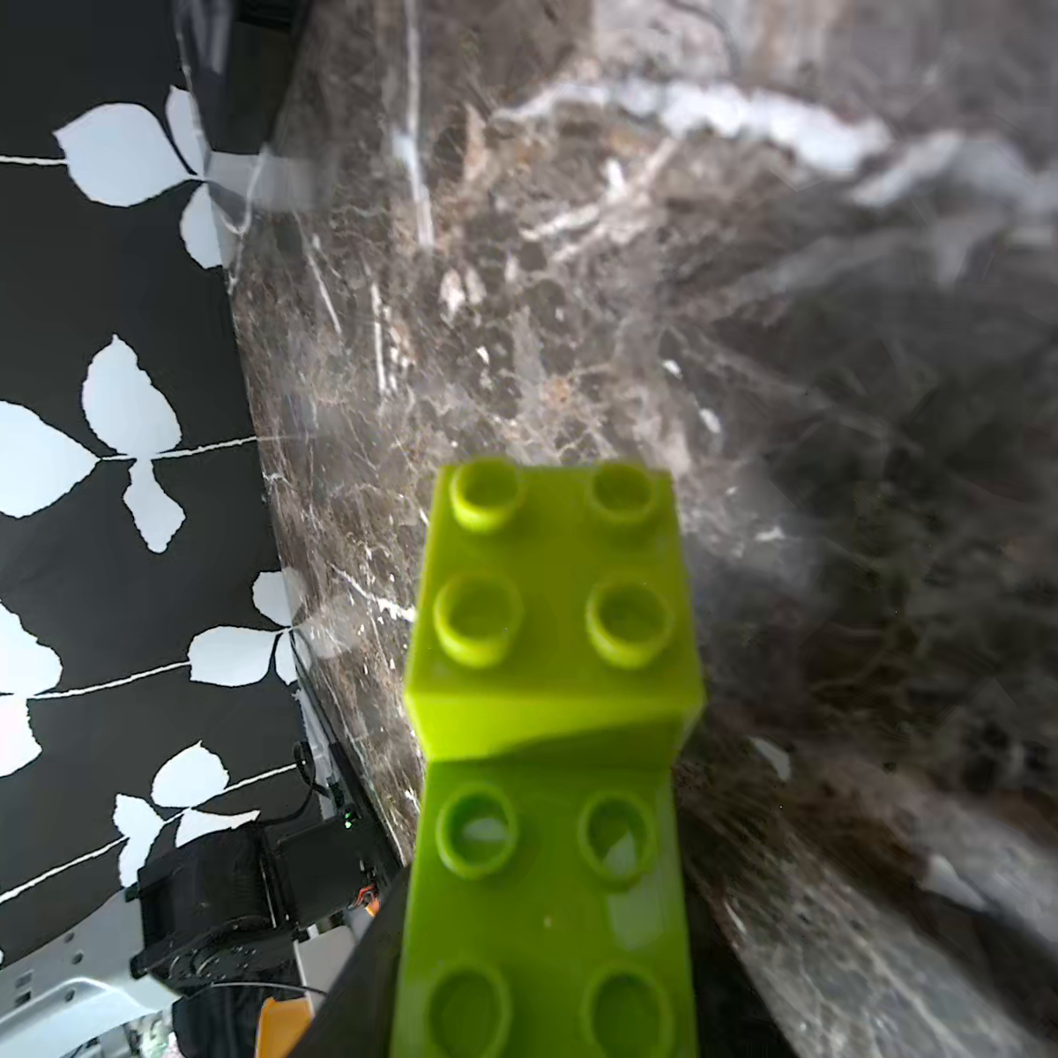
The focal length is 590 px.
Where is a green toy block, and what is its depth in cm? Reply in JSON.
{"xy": [546, 942], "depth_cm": 6.3}
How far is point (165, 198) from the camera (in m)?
0.548
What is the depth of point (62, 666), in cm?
60.3
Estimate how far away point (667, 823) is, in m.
0.069
